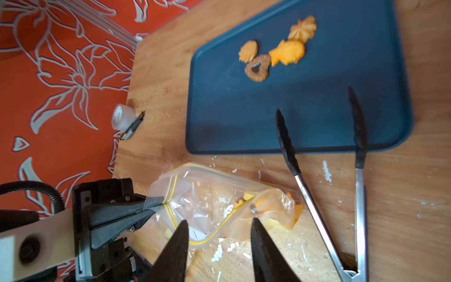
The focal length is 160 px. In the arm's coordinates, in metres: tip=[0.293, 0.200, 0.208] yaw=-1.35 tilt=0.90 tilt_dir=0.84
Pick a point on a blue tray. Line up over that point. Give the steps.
Blue tray: pixel (292, 97)
Spot straight below the gripper: (295, 196)
Gap right in the image: about 0.011 m
Gap up in the image: about 0.152 m
Image right, in the arm's axes = (cos(yaw), sin(yaw)) = (cos(-1.35), sin(-1.35)) = (0.219, -0.976)
Image up, in the arm's axes = (-sin(yaw), cos(yaw)) = (0.976, 0.219)
Move = gap right * image right + gap up * image up = 0.011 * (0.219, -0.976) + 0.152 * (0.976, 0.219) = (0.151, 0.023) m
New position = tip + move = (0.293, 0.200) + (0.151, 0.023) = (0.444, 0.223) m
Length of the move = sqrt(0.151^2 + 0.023^2) = 0.153 m
Already lined up (within 0.02 m)? 0.153 >= 0.02, so no
